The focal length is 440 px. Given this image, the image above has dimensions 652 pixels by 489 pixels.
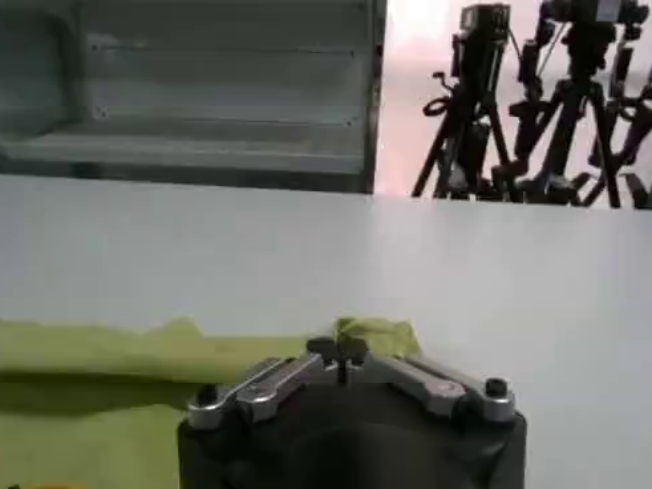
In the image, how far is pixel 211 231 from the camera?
470mm

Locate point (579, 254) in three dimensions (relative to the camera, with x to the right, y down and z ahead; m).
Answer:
(0.256, 0.010, 0.441)

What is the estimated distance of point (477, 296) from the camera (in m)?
0.36

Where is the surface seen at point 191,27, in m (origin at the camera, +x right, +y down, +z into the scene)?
(-0.391, -0.631, 1.285)

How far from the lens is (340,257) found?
0.42 metres

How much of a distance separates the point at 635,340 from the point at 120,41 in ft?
4.85

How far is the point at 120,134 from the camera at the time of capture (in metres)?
1.20

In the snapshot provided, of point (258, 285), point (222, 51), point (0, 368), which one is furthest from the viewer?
point (222, 51)

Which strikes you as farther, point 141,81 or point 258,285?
point 141,81

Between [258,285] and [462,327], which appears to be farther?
[258,285]

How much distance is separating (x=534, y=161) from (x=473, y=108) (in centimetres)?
22.2

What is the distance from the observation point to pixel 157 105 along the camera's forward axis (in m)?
1.38

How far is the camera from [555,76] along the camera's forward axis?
3.646 ft

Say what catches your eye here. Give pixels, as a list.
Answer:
- shirt (373, 332)

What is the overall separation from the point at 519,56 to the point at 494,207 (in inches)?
27.37

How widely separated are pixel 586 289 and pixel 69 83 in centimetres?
150.2

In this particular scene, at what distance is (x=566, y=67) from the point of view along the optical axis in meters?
1.11

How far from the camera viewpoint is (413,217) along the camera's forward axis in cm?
52.4
